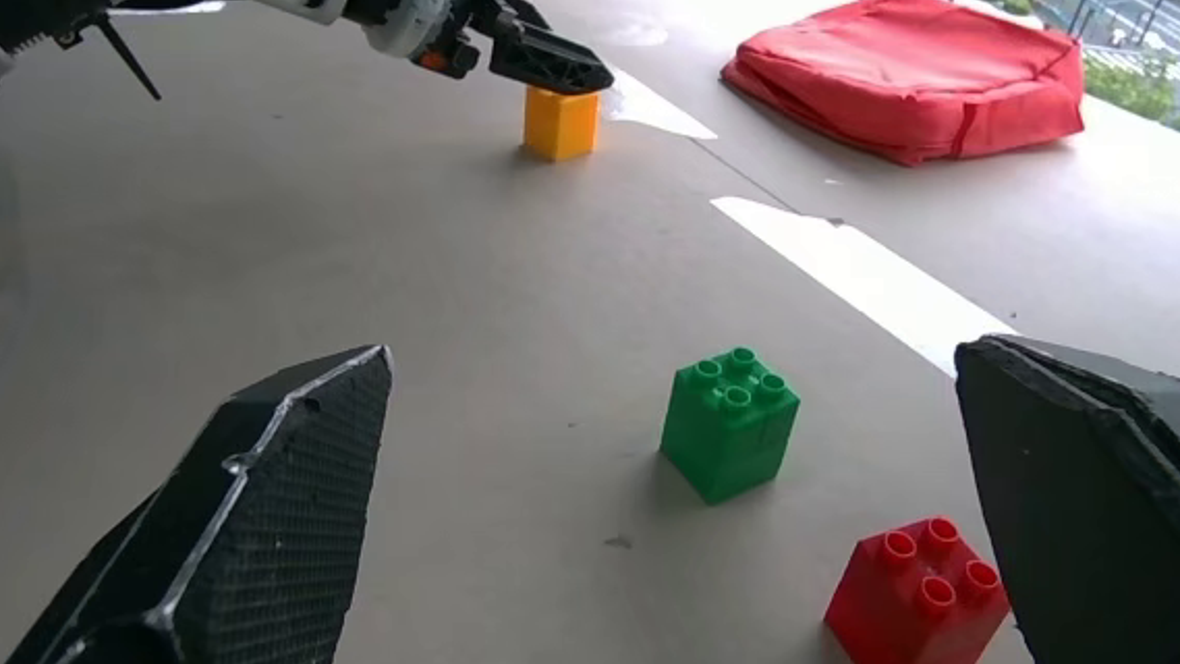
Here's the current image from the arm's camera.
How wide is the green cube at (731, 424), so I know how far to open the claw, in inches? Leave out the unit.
1.9

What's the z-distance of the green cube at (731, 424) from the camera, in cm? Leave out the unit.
25.6

